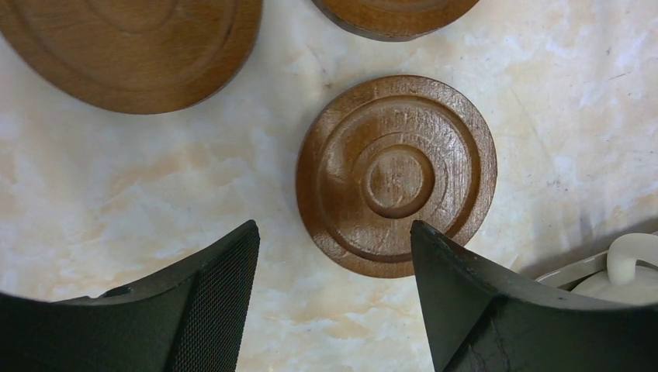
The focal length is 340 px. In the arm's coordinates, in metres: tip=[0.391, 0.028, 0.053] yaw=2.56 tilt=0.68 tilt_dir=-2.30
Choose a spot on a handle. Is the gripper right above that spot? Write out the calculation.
Handle: pixel (634, 247)
Where the gripper would land: (328, 211)
Gap right in the image ≈ 0.169 m
Gap up in the image ≈ -0.020 m
Image right, in the arm's axes = (cos(yaw), sin(yaw)) = (cos(2.56), sin(2.56)) = (-0.836, 0.549)
Image up, in the arm's axes = (-sin(yaw), cos(yaw)) = (-0.549, -0.836)
Move = gap right * image right + gap up * image up = 0.169 * (-0.836, 0.549) + (-0.020) * (-0.549, -0.836) = (-0.130, 0.110) m
Goal = tip + move = (0.391, 0.028) + (-0.130, 0.110) = (0.261, 0.138) m
Length of the move = sqrt((-0.130)^2 + 0.110^2) = 0.170 m
Lined up (within 0.02 m)? 0.170 >= 0.02, so no
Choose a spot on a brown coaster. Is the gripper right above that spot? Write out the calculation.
Brown coaster: pixel (396, 167)
Where the gripper would land: (328, 211)
Gap right in the image ≈ 0.036 m
Gap up in the image ≈ 0.023 m
Image right, in the arm's axes = (cos(yaw), sin(yaw)) = (cos(2.56), sin(2.56)) = (-0.836, 0.549)
Image up, in the arm's axes = (-sin(yaw), cos(yaw)) = (-0.549, -0.836)
Move = gap right * image right + gap up * image up = 0.036 * (-0.836, 0.549) + 0.023 * (-0.549, -0.836) = (-0.043, 0.001) m
Goal = tip + move = (0.391, 0.028) + (-0.043, 0.001) = (0.348, 0.029) m
Length of the move = sqrt((-0.043)^2 + 0.001^2) = 0.043 m
Lined up (within 0.02 m)? 0.043 >= 0.02, so no
